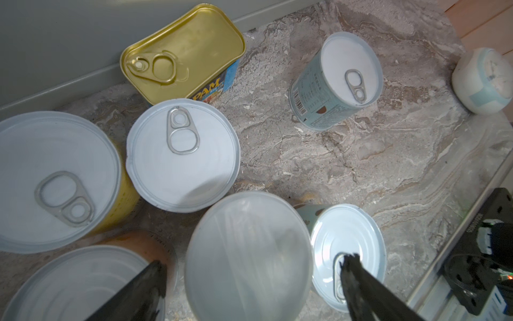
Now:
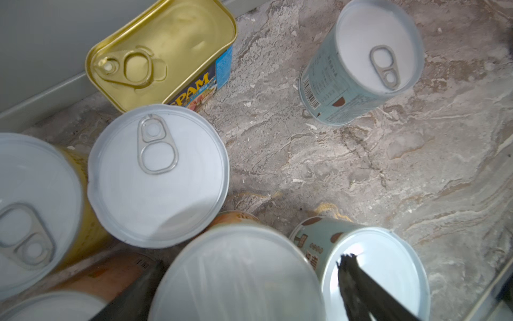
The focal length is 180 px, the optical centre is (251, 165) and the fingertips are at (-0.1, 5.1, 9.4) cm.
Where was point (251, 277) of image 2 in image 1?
[263, 228]
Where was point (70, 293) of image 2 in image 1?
[111, 246]
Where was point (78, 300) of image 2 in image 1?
[117, 253]
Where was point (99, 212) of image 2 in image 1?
[135, 182]
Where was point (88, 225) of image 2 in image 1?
[121, 194]
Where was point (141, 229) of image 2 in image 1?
[169, 198]
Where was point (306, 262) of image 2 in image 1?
[301, 221]
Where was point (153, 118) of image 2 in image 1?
[180, 109]
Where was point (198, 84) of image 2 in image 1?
[211, 86]
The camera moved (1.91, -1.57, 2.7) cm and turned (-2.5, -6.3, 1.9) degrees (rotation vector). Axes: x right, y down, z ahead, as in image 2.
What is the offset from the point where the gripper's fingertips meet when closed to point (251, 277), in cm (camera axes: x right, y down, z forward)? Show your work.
Same point in image 1: (263, 228)
Lens distortion: small
With the camera's turn undone = (263, 228) rotated by (2.5, 6.3, -1.9) degrees = (285, 219)
Parallax in y = 219 - 277 = -58 px
Pixels from centre = 219 - 165 = 54 px
Depth = (focal length · move down - pixels from centre · move ahead) / parallax = (180 · (-1.57) - 54 · 2.7) / (-58) = (-282.6 - 145.8) / (-58) = -428.4 / (-58) = 7.4 cm
Right of the camera ≈ 0.0 cm
Down from the camera ≈ 4.3 cm
From the fingertips = (right, down, depth) - fingertips = (0.0, 4.3, 7.4) - (-0.1, 5.1, 9.4) = (0.1, -0.8, -2.0) cm
Is that point where the fingertips would close? maybe
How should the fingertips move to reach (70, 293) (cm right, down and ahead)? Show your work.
Same point in image 1: (111, 246)
Lens distortion: small
With the camera's turn undone = (111, 246) rotated by (2.5, 6.3, -1.9) degrees = (145, 235)
Parallax in x = 145 - 70 = 75 px
Pixels from centre = 145 - 251 = -106 px
Depth = (focal length · move right - pixels from centre · move ahead) / parallax = (180 · 1.91 - (-106) · 2.7) / 75 = (343.8 - (-286.2)) / 75 = 630 / 75 = 8.4 cm
Right of the camera ≈ -8.5 cm
Down from the camera ≈ 5.6 cm
From the fingertips = (right, down, depth) - fingertips = (-8.5, 5.6, 8.4) - (-0.1, 5.1, 9.4) = (-8.4, 0.5, -1.0) cm
Is that point where the fingertips would close? no
